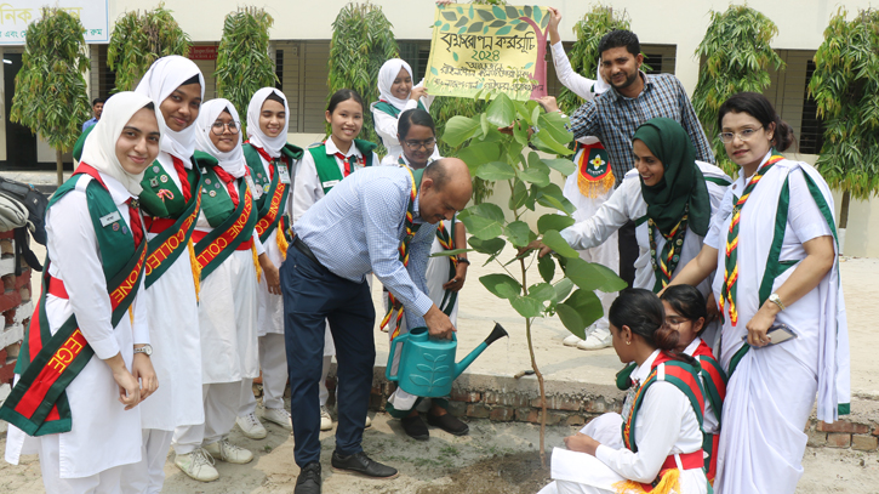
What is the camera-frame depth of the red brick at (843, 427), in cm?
354.9
